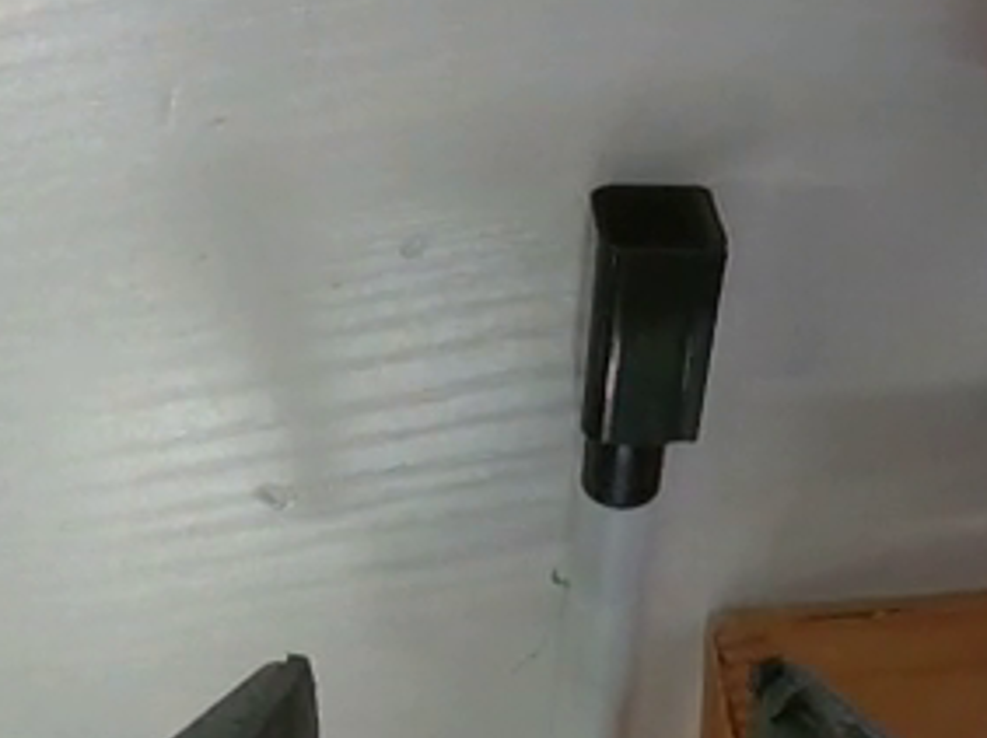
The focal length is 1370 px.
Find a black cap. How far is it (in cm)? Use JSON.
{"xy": [663, 246], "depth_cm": 12.7}
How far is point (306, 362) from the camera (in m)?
0.145
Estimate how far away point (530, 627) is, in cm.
17.3
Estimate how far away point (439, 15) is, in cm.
12.2
